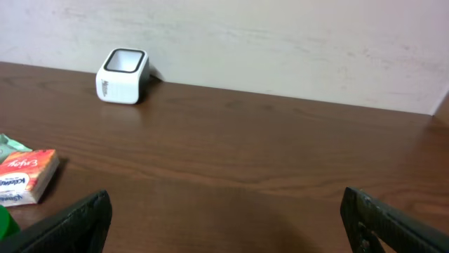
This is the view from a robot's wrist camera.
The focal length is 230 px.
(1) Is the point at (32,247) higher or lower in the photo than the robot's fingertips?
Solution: Lower.
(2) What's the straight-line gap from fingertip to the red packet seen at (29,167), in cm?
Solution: 29 cm.
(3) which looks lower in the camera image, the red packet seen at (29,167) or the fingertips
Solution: The fingertips.
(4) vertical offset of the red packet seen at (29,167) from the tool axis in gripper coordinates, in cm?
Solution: Down 9 cm.
